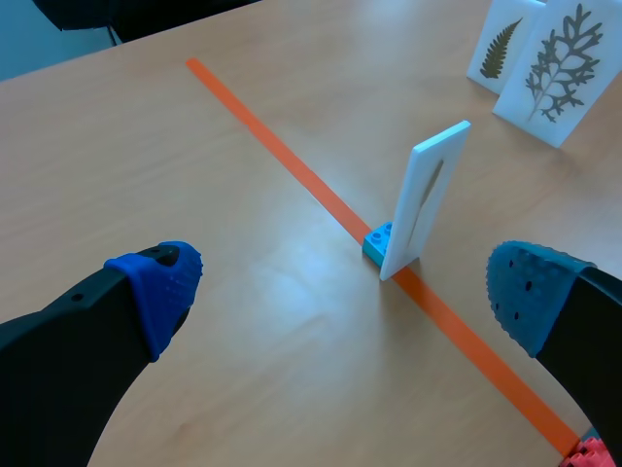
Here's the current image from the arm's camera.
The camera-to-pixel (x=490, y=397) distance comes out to 28.1 centimeters.
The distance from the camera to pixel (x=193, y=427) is 27.1 centimeters.
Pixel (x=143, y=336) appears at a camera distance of 9.3 centimeters.
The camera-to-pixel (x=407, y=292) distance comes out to 32.7 centimeters.
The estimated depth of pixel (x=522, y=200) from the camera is 38.2 centimeters.
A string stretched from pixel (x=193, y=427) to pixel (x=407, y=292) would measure 19.6 centimeters.
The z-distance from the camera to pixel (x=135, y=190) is 38.9 centimeters.
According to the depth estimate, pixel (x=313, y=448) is 26.4 centimeters from the camera.
